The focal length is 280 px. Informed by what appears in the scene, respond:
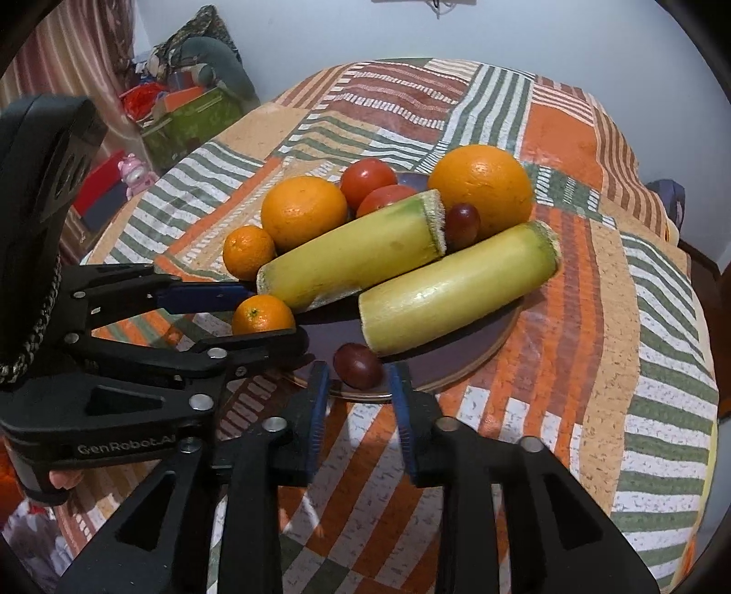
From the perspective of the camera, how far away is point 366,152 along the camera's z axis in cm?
31.3

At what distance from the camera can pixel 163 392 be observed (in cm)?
6.9

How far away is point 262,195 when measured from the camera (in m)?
0.286

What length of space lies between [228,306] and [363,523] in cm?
14.1

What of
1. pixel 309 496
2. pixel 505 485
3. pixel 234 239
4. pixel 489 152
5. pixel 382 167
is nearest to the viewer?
pixel 505 485

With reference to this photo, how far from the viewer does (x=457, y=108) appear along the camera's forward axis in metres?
0.313

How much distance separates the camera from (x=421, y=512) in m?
0.094

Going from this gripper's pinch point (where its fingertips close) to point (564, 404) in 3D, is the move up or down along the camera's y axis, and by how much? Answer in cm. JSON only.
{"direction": "down", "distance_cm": 1.8}

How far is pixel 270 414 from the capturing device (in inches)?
5.46

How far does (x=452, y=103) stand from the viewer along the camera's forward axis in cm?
32.3

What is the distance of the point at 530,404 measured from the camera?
118mm

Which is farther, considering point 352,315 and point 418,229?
point 352,315

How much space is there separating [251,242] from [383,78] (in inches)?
14.57

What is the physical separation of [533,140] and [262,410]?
39.8 centimetres

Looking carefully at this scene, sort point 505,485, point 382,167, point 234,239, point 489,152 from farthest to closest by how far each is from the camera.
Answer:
point 382,167 → point 234,239 → point 489,152 → point 505,485

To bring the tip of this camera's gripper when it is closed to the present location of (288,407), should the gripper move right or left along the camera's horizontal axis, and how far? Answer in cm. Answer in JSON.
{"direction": "left", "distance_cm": 2.5}

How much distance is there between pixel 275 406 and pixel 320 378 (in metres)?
0.053

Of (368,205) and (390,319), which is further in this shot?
(368,205)

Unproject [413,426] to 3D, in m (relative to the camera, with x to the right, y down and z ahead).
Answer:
(0.017, 0.038, 0.080)

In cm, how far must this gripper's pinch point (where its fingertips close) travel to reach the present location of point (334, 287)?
5.0

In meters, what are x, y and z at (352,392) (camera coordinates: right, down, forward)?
(-0.002, 0.043, 0.131)

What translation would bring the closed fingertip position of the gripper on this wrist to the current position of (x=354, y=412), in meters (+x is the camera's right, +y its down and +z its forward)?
(-0.002, 0.017, 0.002)

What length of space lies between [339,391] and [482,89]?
484mm

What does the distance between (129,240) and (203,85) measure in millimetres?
1336

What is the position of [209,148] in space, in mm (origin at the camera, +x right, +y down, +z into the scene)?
(-207, -217, 315)

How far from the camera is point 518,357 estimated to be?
132 mm

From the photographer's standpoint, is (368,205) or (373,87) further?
(373,87)
